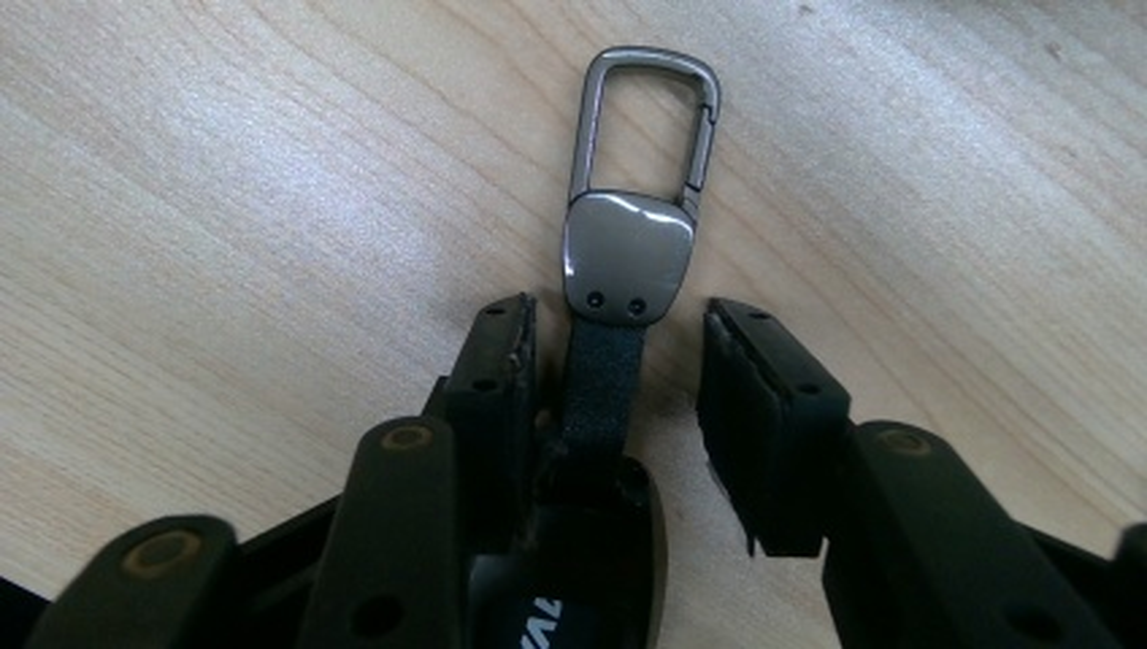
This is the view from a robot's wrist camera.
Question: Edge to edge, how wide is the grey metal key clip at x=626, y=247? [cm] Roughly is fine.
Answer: Around 2 centimeters across.

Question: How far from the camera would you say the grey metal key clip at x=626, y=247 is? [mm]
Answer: Roughly 83 millimeters from the viewpoint.

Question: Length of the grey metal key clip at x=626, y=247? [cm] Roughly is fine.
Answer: It's about 4 centimeters long.

